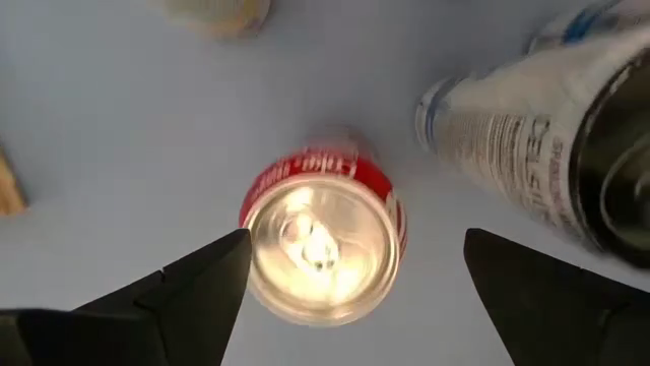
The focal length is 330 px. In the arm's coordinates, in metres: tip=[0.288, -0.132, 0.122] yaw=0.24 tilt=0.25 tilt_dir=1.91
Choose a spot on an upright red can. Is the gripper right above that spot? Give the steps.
Upright red can: at (324, 236)
Spot straight below the gripper: (358, 243)
Offset right in the picture ≈ -0.011 m
Offset up in the picture ≈ 0.004 m
Picture right, in the arm's axes = (cos(yaw), sin(yaw)) = (cos(0.24), sin(0.24)) = (0.971, 0.238)
Picture up, in the arm's axes = (-sin(yaw), cos(yaw)) = (-0.238, 0.971)
Move = offset right * picture right + offset up * picture up = -0.011 * (0.971, 0.238) + 0.004 * (-0.238, 0.971) = (-0.012, 0.001) m
Goal = tip + move = (0.288, -0.132) + (-0.012, 0.001) = (0.276, -0.131) m
Length of the move = sqrt((-0.012)^2 + 0.001^2) = 0.012 m
Lined up (within 0.02 m)? 0.012 < 0.02, so yes
